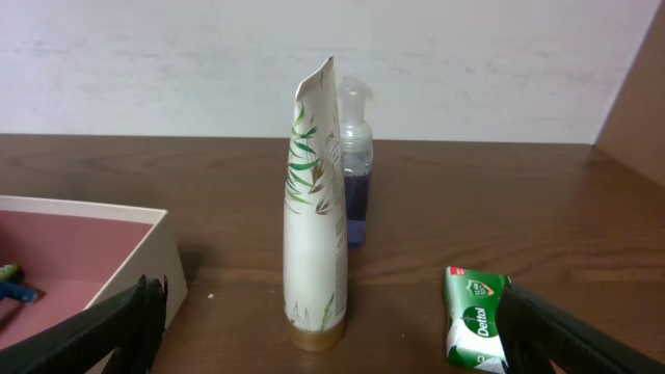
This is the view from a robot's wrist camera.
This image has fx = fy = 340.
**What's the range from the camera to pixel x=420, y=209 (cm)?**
43.7 centimetres from the camera.

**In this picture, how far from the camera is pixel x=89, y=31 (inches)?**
Looks like 19.9 inches.

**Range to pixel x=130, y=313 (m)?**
The depth is 0.080 metres.

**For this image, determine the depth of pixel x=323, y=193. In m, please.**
Maybe 0.196 metres.

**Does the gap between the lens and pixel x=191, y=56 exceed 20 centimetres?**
Yes.

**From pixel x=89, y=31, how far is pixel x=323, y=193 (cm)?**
It's about 53.0 centimetres.

